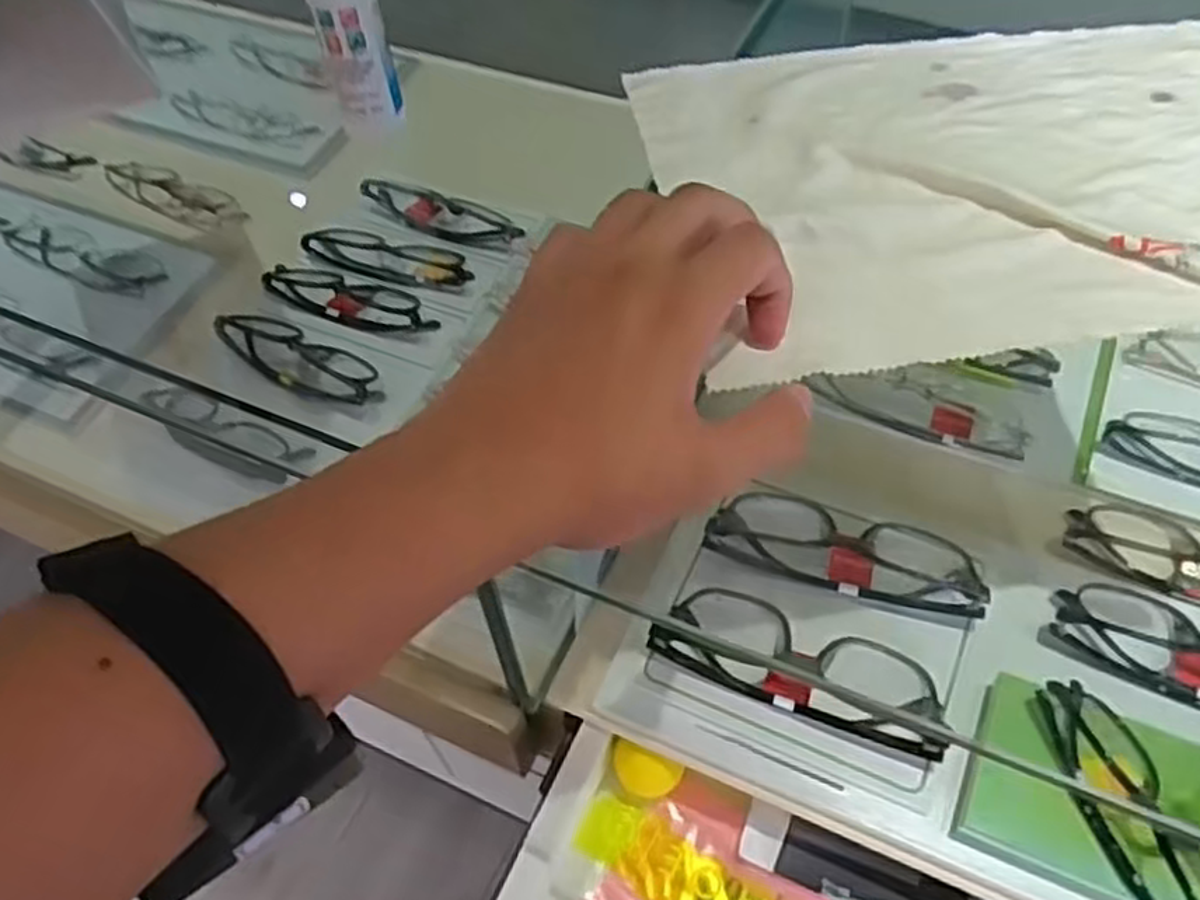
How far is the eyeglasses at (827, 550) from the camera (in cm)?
52.3
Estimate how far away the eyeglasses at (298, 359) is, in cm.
64.0
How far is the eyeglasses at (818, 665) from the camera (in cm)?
49.0
